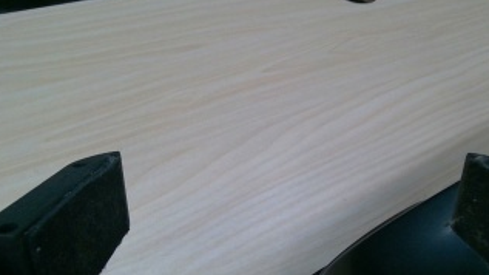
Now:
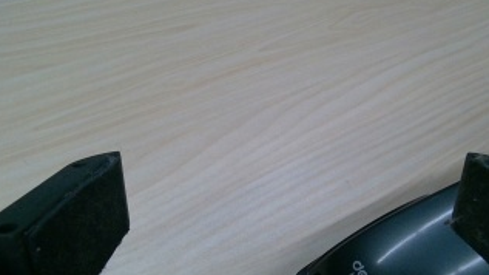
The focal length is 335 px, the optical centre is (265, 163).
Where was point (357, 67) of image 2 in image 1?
[355, 89]
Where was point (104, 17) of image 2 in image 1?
[114, 34]
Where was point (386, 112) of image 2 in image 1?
[383, 133]
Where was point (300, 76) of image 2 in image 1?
[301, 96]
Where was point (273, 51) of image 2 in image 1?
[276, 72]
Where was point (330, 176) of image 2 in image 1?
[329, 194]
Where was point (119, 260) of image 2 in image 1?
[125, 269]
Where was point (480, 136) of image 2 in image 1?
hidden
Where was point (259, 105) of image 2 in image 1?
[262, 123]
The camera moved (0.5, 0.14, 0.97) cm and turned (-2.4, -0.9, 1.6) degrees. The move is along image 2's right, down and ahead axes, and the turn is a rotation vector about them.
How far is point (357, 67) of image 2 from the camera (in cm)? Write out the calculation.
Same point in image 1: (355, 89)
Lens distortion: small
Corrected for the turn = (355, 89) rotated by (2.4, 0.9, -1.6) degrees = (359, 71)
Disparity in y = 71 - 67 = 4 px, too small to triangulate
Depth by eye ~ 27.9 cm
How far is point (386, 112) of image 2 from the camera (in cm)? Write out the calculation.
Same point in image 1: (383, 133)
Lens distortion: small
Corrected for the turn = (383, 133) rotated by (2.4, 0.9, -1.6) degrees = (388, 115)
Disparity in y = 115 - 112 = 3 px, too small to triangulate
Depth by eye ~ 25.2 cm
